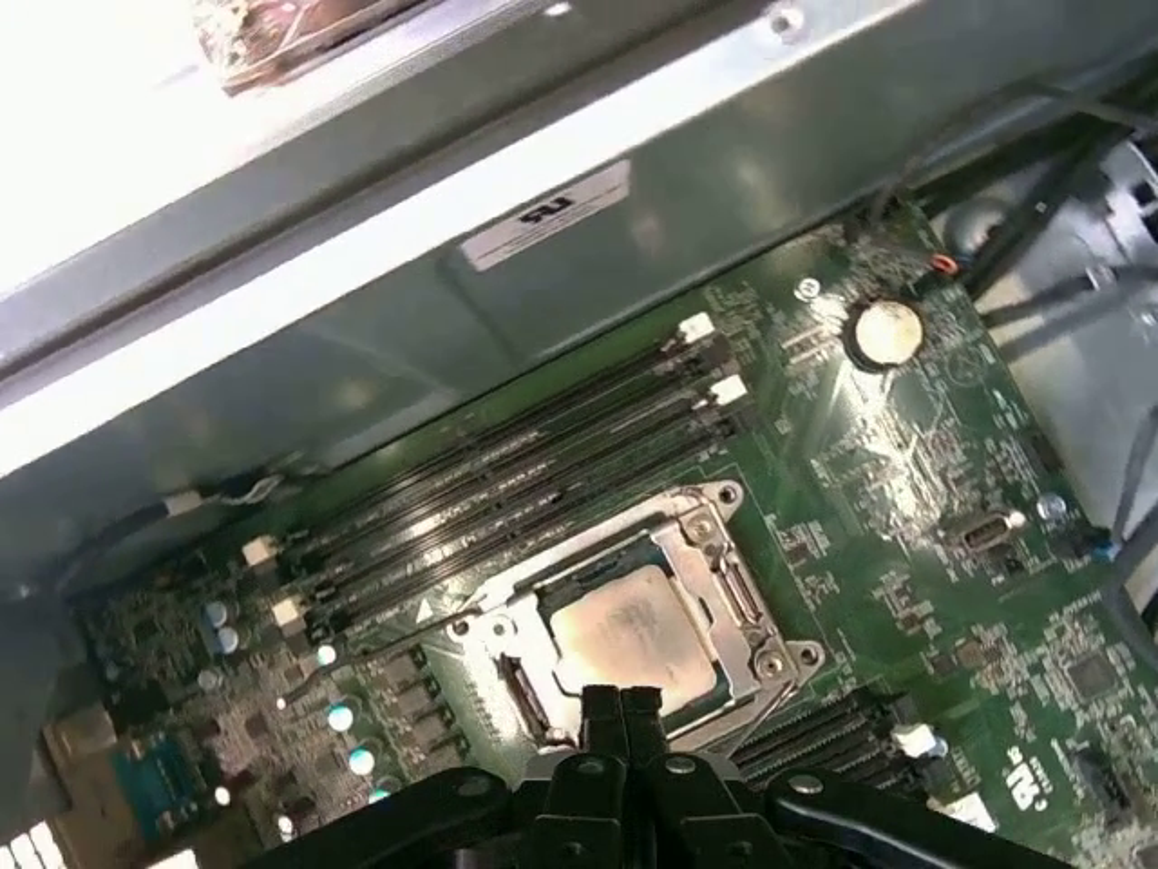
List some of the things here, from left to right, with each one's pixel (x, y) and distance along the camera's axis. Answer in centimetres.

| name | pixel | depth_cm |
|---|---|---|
| silver CPU processor | [659, 592] | 21.7 |
| green motherboard | [903, 515] | 22.3 |

